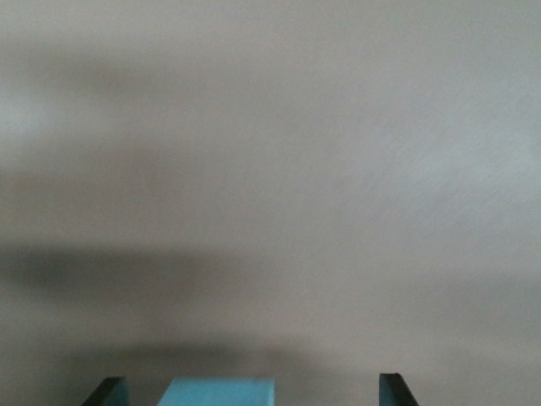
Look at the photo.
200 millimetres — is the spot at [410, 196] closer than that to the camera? no
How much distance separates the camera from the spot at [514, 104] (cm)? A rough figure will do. It's roughly 24 centimetres from the lens.
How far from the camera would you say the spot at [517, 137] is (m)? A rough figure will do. That's 0.24 metres.
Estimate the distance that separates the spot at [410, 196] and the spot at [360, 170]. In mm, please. Roughly 33 millimetres in a straight line.
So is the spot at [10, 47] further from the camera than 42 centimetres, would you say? no
